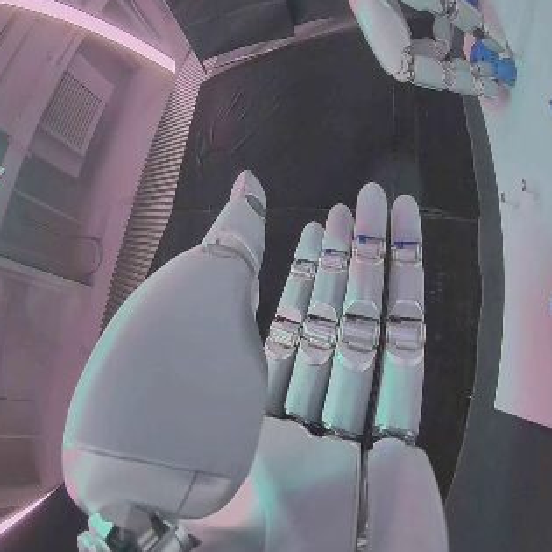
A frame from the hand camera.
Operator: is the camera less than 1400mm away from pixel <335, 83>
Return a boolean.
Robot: True
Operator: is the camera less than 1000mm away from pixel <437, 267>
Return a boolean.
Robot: True
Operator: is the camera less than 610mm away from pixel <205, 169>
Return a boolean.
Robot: False
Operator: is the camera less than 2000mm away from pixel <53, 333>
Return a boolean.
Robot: True
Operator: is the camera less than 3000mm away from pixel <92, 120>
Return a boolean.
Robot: True
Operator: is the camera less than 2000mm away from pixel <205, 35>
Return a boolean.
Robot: True
